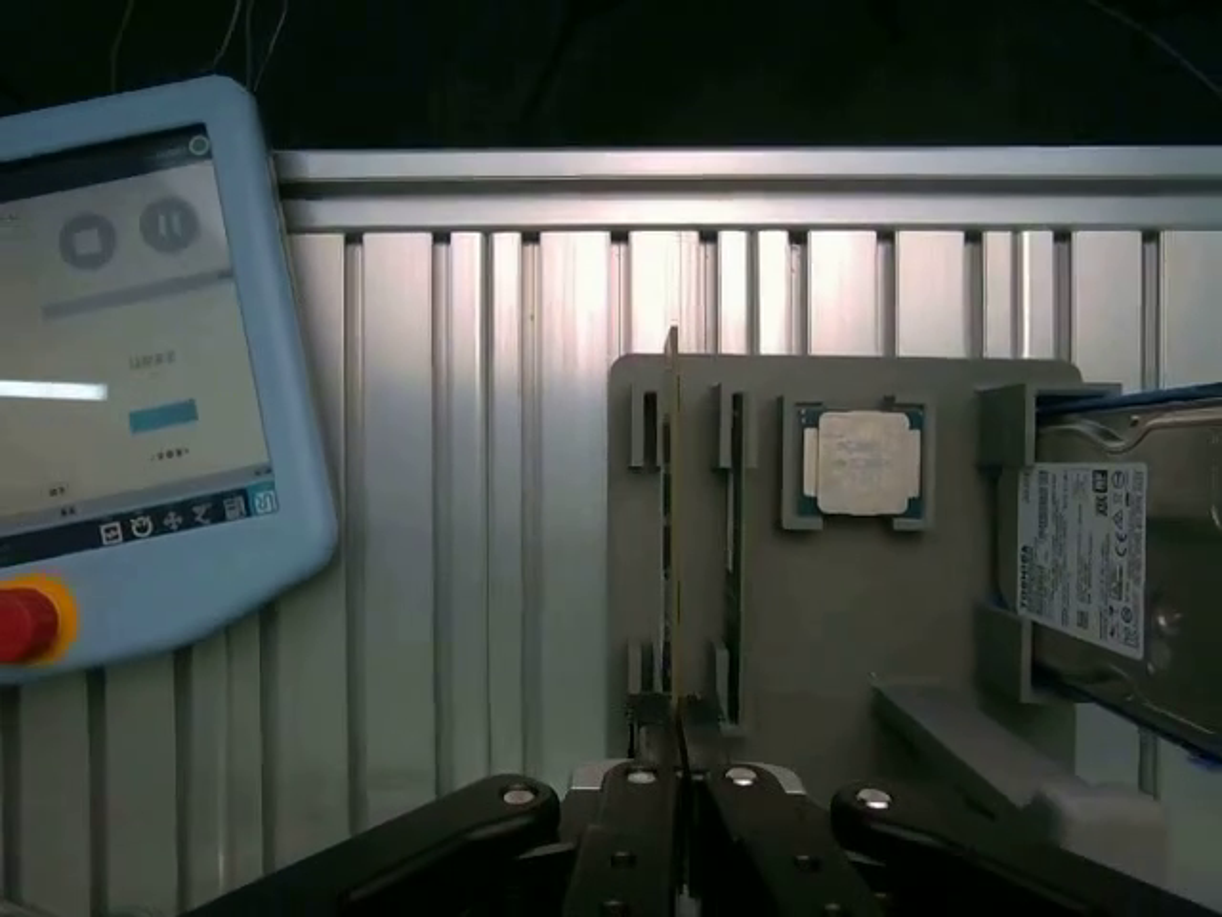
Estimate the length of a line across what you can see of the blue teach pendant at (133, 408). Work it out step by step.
True span ~ 22.3 cm
Opposite edges: (79, 104), (176, 646)
Span in pixels = sqrt((176 - 79)**2 + (646 - 104)**2) = 551 px
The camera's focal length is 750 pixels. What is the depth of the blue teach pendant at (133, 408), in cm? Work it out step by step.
Depth = focal length * true span / span in pixels = 750 * 22.3 / 551 = 30.4 cm
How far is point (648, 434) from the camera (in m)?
0.312
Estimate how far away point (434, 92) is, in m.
1.140
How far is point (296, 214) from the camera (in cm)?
33.5
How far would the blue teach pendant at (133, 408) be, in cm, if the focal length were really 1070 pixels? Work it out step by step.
Depth = focal length * true span / span in pixels = 1070 * 22.3 / 551 = 43.3 cm
